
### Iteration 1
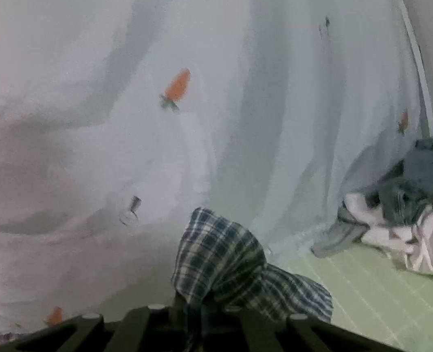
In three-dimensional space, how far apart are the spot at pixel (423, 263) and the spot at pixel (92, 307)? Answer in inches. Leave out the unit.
23.4

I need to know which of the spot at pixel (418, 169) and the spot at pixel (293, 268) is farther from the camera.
spot at pixel (293, 268)


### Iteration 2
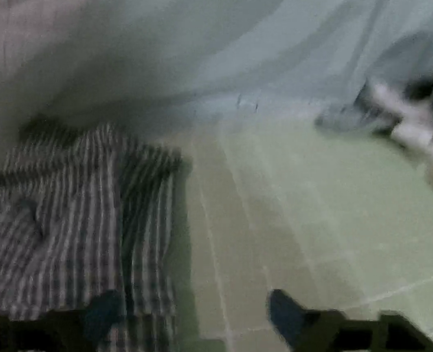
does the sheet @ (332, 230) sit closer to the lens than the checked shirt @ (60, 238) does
nope

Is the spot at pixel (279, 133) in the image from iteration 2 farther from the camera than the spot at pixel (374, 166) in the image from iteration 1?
nope

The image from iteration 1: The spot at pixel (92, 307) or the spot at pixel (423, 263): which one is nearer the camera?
spot at pixel (423, 263)

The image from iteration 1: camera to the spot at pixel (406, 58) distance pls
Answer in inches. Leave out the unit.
22.6

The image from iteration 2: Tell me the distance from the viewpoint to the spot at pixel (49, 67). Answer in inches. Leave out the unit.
11.6

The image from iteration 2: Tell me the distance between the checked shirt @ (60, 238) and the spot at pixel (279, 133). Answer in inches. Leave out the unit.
11.5

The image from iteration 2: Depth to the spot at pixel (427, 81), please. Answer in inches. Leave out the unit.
12.4

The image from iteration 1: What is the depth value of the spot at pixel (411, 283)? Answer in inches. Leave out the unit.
15.3

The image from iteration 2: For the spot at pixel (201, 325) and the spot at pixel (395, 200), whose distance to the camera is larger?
spot at pixel (395, 200)

